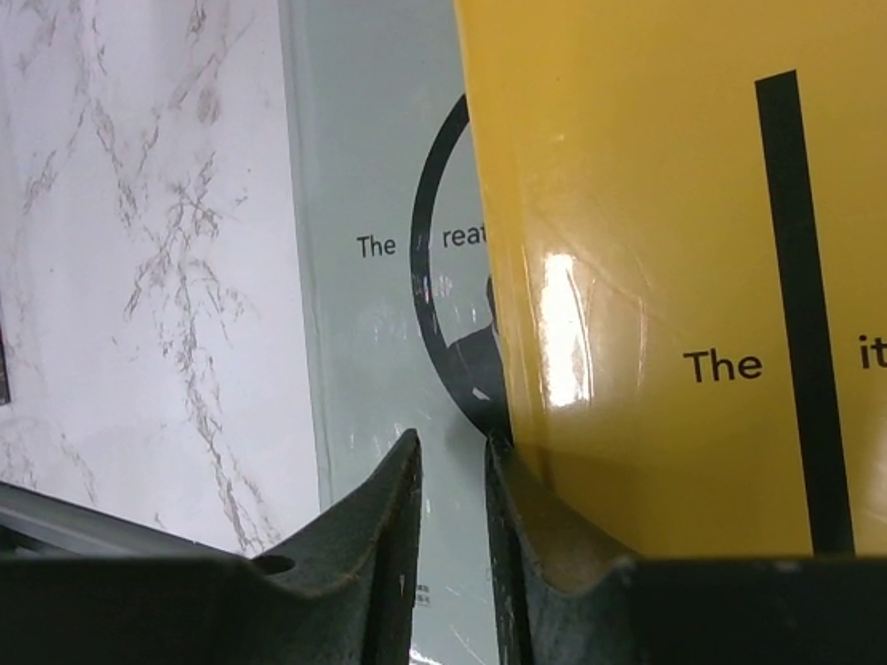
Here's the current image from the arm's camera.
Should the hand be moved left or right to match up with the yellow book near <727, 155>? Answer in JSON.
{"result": "right"}
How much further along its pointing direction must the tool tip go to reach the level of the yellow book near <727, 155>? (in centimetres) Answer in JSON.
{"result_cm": 1.5}
